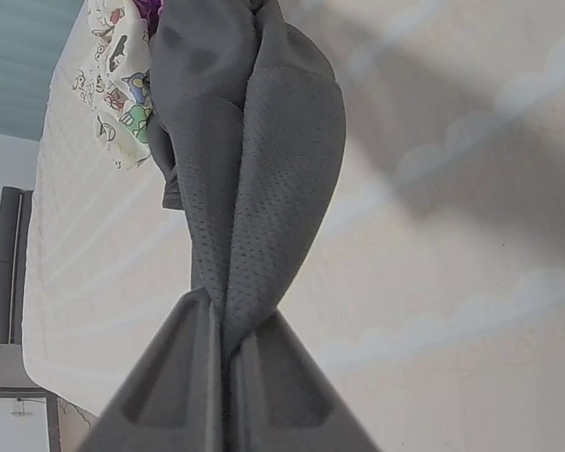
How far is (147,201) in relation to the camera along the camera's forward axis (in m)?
0.430

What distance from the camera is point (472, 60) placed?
159 mm

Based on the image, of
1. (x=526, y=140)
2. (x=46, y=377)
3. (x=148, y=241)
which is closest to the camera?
(x=526, y=140)

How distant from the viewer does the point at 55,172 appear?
3.232 ft

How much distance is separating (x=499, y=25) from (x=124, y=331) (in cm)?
50.8

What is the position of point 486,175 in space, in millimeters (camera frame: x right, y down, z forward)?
(95, -18, 160)

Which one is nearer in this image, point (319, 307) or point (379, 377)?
point (379, 377)

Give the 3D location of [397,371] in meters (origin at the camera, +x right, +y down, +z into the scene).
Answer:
(0.061, 0.078, 0.193)

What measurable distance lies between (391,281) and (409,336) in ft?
0.097

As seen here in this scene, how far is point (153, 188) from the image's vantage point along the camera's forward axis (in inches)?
16.55

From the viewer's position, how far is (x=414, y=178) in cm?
18.7

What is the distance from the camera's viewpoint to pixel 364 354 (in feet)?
0.682

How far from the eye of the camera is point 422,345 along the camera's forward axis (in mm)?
183

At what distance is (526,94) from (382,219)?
3.78 inches

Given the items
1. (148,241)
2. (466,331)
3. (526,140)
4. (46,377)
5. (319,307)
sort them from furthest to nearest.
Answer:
(46,377) > (148,241) > (319,307) > (466,331) > (526,140)

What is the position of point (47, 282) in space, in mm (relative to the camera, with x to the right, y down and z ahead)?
(-644, 199, 905)

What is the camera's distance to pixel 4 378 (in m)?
2.159

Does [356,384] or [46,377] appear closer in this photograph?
[356,384]

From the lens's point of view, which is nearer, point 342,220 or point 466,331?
point 466,331

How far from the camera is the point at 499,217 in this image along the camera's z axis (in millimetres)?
156

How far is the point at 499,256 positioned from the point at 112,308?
0.500 metres

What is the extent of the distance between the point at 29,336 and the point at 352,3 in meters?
1.423

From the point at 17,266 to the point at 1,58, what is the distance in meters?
1.529
